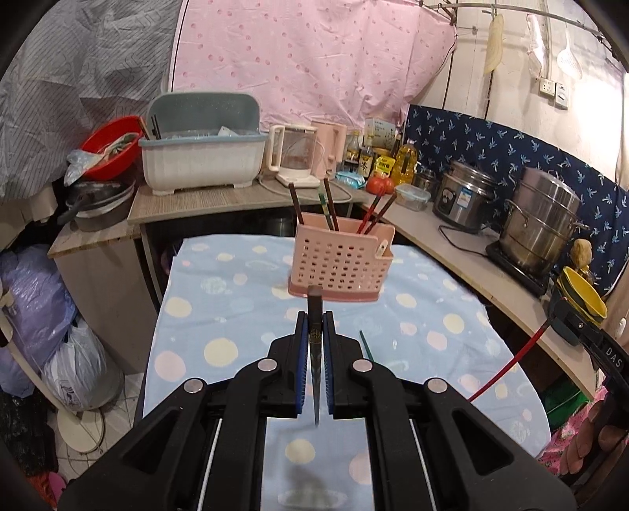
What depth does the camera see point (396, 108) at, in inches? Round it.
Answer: Depth: 46 inches.
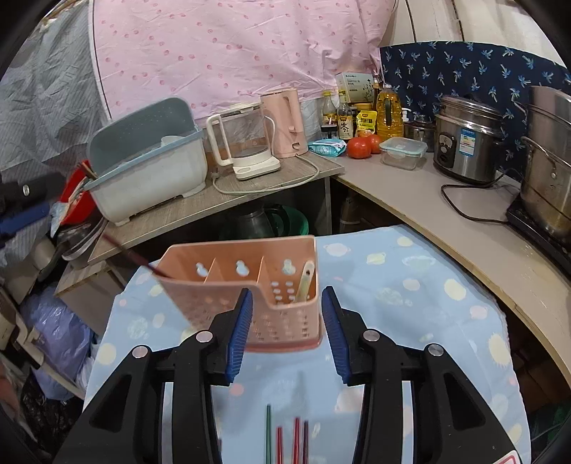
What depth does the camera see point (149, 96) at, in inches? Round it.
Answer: Depth: 22 inches.
